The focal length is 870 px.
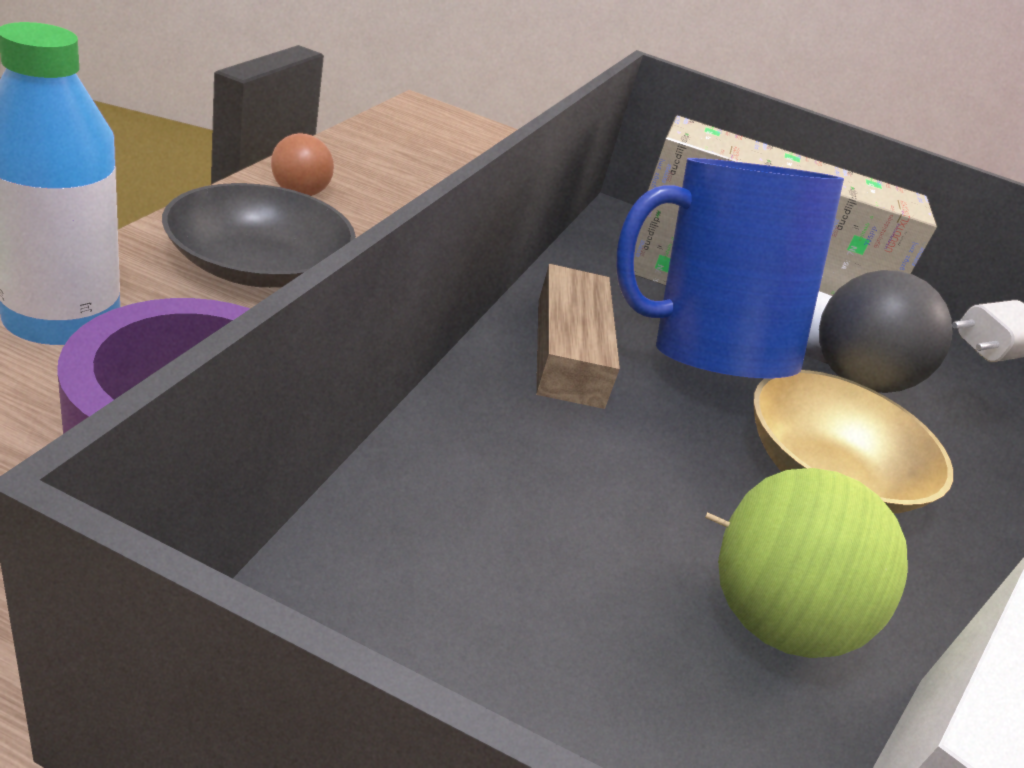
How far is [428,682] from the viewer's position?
0.188 m

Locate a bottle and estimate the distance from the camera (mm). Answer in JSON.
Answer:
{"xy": [53, 190], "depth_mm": 385}

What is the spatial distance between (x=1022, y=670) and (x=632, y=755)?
0.436 feet

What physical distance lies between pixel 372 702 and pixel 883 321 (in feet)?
1.301

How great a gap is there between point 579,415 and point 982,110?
264.3cm

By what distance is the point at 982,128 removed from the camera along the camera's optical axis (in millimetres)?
2617

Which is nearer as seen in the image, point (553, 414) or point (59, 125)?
point (59, 125)

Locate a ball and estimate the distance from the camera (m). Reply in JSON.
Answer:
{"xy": [885, 331], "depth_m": 0.487}

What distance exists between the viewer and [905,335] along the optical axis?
485 mm

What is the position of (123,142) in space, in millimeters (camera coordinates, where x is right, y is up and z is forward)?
(-1158, 720, 2594)

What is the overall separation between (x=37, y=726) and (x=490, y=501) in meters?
0.204

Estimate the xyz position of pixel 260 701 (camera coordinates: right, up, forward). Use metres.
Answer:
(-0.059, -0.075, 0.205)

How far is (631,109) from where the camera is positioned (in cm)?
69.9

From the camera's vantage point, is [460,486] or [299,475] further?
[460,486]

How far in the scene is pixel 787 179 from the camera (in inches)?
17.73

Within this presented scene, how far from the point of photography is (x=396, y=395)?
17.37 inches

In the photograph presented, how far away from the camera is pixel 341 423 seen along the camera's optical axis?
38.4 cm

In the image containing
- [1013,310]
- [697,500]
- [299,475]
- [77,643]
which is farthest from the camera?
[1013,310]

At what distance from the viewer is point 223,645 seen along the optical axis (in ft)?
0.653
